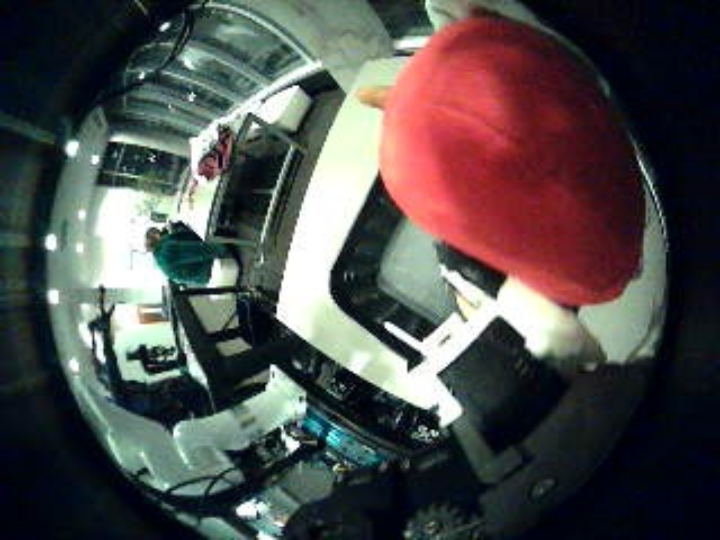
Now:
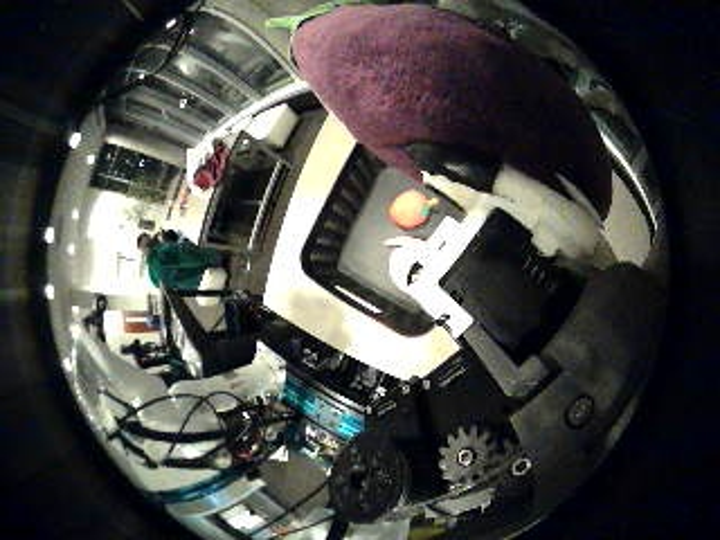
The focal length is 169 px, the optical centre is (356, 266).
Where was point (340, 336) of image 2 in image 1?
[372, 369]
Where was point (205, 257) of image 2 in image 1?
[214, 250]
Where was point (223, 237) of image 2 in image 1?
[233, 228]
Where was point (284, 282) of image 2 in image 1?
[302, 295]
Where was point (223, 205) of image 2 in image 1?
[233, 195]
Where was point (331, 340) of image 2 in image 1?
[362, 372]
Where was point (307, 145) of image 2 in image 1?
[323, 127]
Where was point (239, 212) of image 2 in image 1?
[250, 201]
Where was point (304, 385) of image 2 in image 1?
[329, 419]
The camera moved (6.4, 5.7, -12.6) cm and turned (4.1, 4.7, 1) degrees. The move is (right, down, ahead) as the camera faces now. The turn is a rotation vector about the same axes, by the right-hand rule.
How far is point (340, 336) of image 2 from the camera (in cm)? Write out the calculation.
In image 1: (372, 369)
Lens distortion: too large to triangulate
Depth ≈ 44.7 cm
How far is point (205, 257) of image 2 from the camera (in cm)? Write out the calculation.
In image 1: (214, 250)
Lens distortion: too large to triangulate
Depth ≈ 148.6 cm
